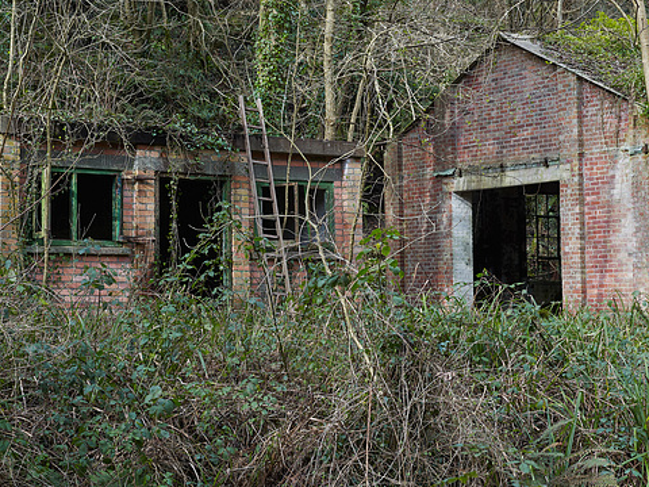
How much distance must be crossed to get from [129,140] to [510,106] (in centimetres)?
714

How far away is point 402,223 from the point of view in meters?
17.8

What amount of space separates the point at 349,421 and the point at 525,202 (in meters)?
15.7

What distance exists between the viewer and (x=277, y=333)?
6.16 m

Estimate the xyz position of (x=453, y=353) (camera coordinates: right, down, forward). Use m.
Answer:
(0.87, 0.75, 6.25)

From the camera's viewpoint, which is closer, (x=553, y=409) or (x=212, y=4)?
(x=553, y=409)

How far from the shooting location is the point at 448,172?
1706 centimetres

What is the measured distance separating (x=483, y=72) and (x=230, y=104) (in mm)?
5126

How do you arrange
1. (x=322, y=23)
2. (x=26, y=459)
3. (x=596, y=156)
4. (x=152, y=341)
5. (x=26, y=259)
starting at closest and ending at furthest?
(x=26, y=459) → (x=152, y=341) → (x=26, y=259) → (x=596, y=156) → (x=322, y=23)

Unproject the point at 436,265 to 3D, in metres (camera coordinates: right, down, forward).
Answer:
(2.07, 0.41, 17.13)

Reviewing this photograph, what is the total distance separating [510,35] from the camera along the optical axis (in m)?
16.4

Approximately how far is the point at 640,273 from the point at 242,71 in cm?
1010

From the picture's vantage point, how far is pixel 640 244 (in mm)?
14341

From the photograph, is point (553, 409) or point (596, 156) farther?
point (596, 156)

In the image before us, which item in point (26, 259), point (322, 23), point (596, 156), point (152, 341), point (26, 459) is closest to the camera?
point (26, 459)

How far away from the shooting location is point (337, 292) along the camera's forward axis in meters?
5.87

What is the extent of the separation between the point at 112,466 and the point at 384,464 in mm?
1636

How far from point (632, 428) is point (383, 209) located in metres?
12.9

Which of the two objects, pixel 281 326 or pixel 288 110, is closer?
pixel 281 326

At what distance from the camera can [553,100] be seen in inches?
614

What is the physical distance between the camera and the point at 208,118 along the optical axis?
720 inches

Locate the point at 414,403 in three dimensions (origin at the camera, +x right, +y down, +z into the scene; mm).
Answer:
(550, 982, 5663)

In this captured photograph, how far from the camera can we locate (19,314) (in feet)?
19.2
